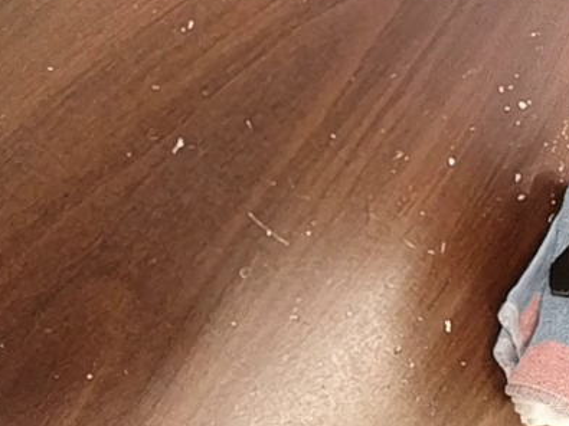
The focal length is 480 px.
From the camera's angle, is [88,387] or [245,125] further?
[245,125]

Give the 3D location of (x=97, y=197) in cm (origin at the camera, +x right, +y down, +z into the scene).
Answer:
(-6.4, -0.5, 15.8)

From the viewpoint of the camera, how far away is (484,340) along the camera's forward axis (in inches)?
7.89

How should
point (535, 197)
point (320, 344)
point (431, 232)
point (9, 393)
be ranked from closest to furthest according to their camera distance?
point (9, 393) → point (320, 344) → point (431, 232) → point (535, 197)

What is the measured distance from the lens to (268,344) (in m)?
0.171

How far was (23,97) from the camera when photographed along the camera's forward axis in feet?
0.502

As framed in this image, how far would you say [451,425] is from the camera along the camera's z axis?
190 millimetres

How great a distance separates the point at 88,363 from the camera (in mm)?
150

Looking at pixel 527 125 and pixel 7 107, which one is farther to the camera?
pixel 527 125

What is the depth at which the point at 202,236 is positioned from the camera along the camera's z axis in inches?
6.62

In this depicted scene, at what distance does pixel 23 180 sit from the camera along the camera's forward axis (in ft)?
0.494

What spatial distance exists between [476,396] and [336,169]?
0.394 ft

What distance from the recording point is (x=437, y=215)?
0.199m

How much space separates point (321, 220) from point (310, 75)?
5.8 centimetres

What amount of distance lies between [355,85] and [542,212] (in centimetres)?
11.7

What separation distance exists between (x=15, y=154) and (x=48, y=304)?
0.052 m

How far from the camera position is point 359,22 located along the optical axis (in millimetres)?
198

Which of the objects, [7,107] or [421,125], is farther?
[421,125]

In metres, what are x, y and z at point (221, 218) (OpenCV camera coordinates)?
(-0.022, 0.002, 0.171)

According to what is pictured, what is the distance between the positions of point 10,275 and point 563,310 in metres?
0.223

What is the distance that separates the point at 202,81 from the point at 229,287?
0.076 meters

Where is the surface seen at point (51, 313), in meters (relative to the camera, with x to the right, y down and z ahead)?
(-0.079, 0.033, 0.149)

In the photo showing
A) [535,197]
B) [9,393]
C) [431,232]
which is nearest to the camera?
[9,393]
